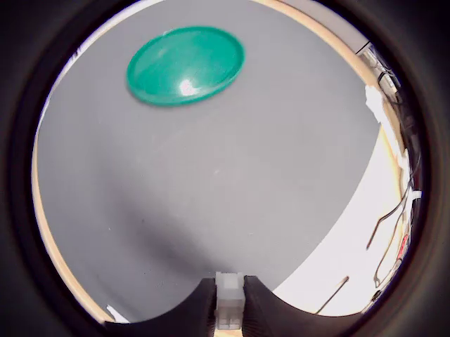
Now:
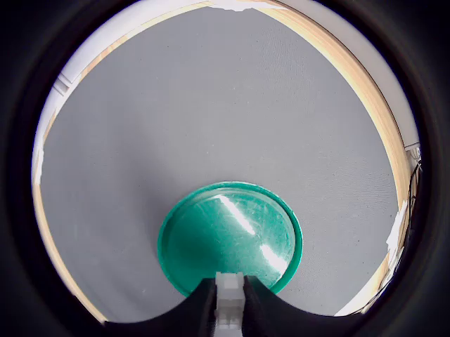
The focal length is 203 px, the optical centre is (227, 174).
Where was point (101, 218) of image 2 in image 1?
[92, 81]
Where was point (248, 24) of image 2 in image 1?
out of view
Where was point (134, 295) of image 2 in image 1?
[88, 138]
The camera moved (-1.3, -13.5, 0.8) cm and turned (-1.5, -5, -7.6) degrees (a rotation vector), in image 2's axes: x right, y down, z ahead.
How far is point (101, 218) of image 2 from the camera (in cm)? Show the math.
In image 1: (92, 81)
Lens distortion: too large to triangulate
Depth: about 10.7 cm
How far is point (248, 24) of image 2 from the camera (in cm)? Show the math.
In image 1: out of view, so can't triangulate
Depth: about 13.0 cm
